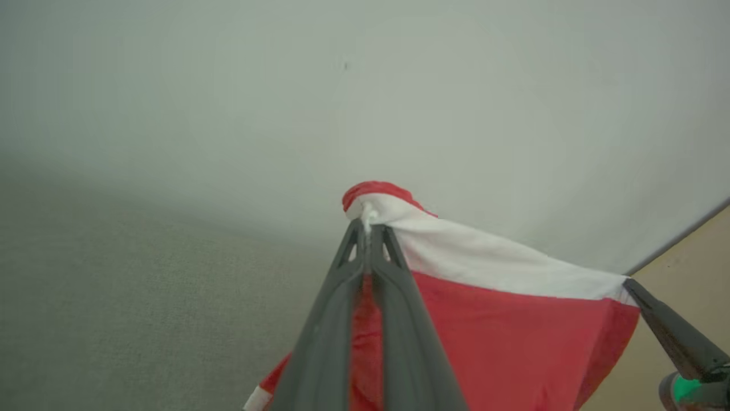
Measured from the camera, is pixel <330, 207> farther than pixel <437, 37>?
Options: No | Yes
Yes

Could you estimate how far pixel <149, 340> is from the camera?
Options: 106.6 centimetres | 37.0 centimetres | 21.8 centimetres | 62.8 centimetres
21.8 centimetres

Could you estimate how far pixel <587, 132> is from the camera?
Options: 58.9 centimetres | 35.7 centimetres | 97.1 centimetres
58.9 centimetres

